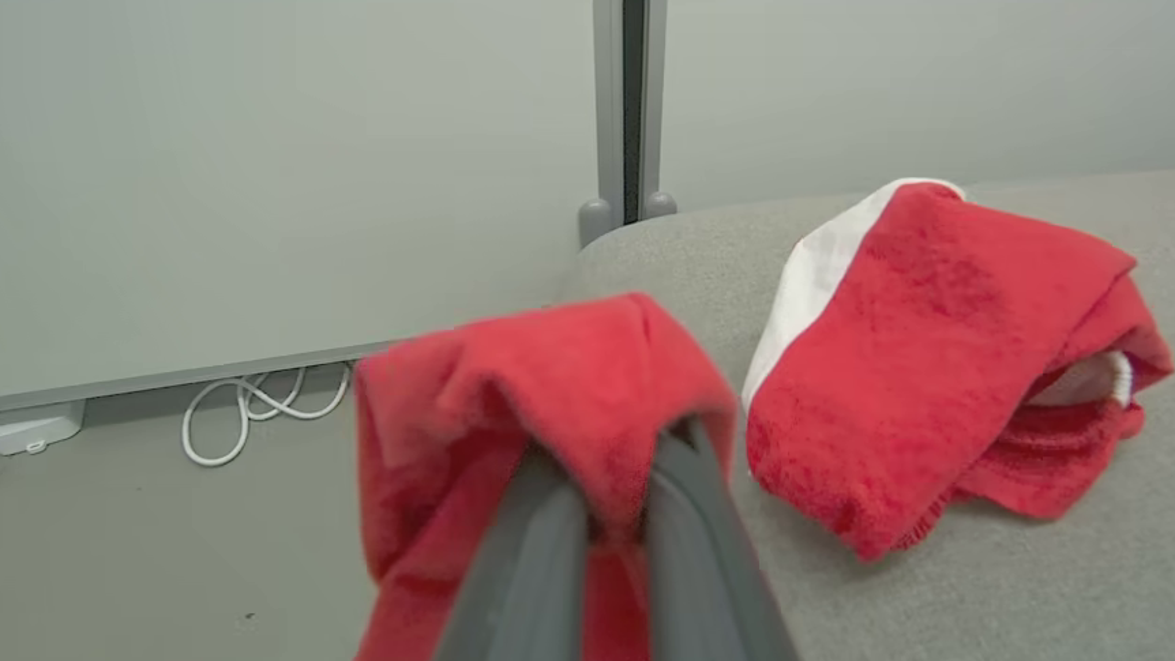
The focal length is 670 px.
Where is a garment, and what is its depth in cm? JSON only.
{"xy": [958, 350], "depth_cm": 22.7}
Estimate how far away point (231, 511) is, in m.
0.717
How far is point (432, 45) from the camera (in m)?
0.655
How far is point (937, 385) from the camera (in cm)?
22.3
